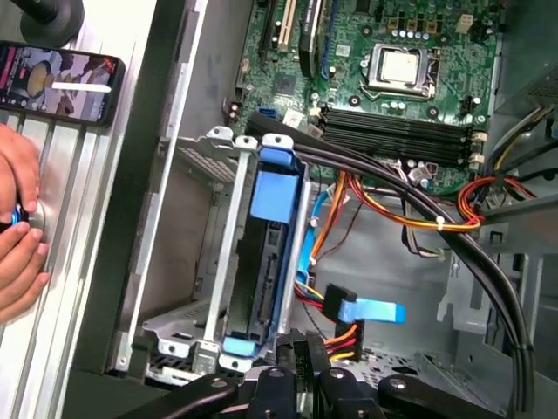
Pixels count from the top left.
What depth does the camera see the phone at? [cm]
38 cm

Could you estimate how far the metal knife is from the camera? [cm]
Not in the image

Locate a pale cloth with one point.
Not in the image

